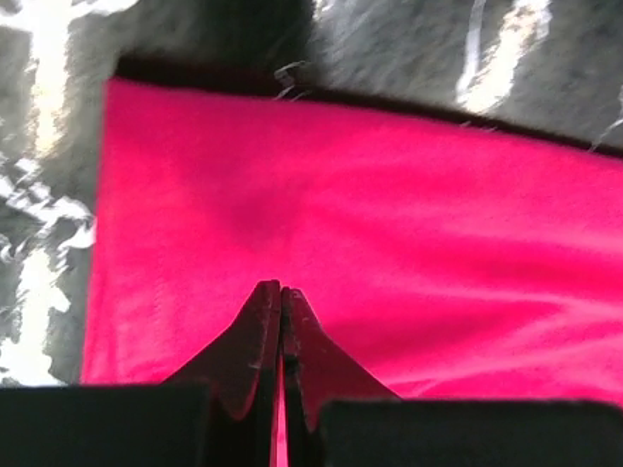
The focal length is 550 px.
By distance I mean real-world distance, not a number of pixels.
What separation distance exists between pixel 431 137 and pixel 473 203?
2.6 cm

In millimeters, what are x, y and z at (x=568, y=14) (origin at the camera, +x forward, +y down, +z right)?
(127, -50, 59)

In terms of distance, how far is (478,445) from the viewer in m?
0.03

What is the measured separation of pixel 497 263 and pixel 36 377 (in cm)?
15.9

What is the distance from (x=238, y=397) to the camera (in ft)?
0.24

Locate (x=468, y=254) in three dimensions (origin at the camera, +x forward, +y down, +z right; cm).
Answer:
(16.6, 0.6, 4.7)

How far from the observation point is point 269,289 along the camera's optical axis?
0.441 feet

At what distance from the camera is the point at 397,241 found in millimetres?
160

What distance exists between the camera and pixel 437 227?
0.16 metres

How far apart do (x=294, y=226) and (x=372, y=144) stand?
31mm

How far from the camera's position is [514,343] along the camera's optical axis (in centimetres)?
18.7

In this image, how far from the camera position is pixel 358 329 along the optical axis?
177 millimetres

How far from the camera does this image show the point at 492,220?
16.0 centimetres

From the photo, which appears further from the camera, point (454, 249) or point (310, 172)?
point (454, 249)

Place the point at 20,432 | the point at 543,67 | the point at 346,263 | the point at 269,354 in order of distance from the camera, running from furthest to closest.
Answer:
the point at 346,263, the point at 543,67, the point at 269,354, the point at 20,432

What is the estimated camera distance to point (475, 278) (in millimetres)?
170

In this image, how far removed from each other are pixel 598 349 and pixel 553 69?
115mm

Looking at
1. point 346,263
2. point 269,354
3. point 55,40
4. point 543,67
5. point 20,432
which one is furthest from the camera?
point 346,263

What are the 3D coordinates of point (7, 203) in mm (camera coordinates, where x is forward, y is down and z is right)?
(140, -8, -79)

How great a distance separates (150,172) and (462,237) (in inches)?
3.52

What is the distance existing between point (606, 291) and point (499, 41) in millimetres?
97

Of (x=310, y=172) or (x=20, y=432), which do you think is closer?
(x=20, y=432)

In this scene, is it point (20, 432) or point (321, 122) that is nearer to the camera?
point (20, 432)
